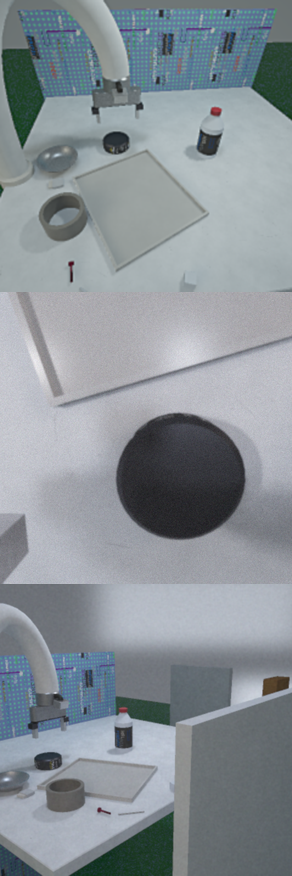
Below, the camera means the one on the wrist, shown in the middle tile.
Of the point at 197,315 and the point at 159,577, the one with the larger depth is the point at 159,577.
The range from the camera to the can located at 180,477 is 0.165 m.
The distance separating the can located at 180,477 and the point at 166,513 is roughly 0.026 m.
